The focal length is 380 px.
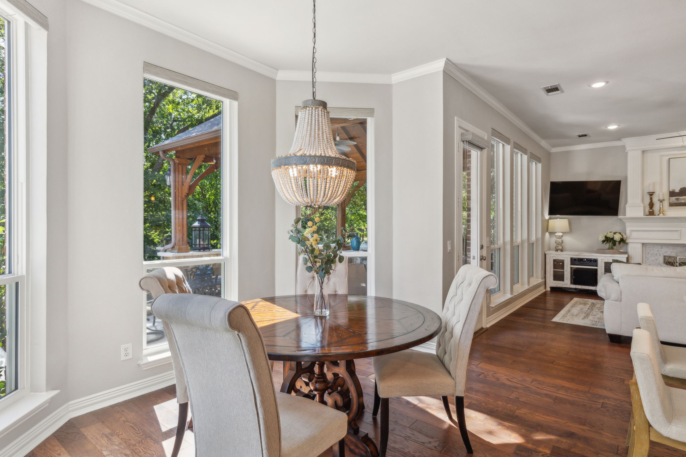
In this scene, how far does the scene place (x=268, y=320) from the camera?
209cm

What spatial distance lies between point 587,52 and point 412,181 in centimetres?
186

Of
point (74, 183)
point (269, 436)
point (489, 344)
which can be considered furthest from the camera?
point (489, 344)

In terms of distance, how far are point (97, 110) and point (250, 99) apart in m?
1.31

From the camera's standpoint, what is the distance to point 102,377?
8.35ft

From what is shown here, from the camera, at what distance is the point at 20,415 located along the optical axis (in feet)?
6.50

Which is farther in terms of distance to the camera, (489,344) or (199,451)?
(489,344)

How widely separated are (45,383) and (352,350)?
191 centimetres

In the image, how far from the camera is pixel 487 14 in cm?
274

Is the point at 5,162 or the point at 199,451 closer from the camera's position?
the point at 199,451

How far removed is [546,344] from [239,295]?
122 inches

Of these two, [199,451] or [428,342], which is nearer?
[199,451]

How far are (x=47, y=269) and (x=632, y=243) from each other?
8048 millimetres

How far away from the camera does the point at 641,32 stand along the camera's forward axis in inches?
117

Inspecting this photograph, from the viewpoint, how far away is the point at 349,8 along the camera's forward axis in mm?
2666

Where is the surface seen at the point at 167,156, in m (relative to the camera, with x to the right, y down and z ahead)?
(-1.36, -0.56, 2.96)

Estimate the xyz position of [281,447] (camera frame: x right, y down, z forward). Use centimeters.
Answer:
(-21, 75, 131)

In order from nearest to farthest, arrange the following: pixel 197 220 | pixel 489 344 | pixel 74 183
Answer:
1. pixel 74 183
2. pixel 197 220
3. pixel 489 344

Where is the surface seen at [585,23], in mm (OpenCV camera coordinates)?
(1816, -1538, 2854)

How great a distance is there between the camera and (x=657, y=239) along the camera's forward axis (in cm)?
637

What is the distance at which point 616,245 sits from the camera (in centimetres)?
681

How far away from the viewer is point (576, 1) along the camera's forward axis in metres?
2.57

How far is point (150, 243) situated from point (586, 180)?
7488mm
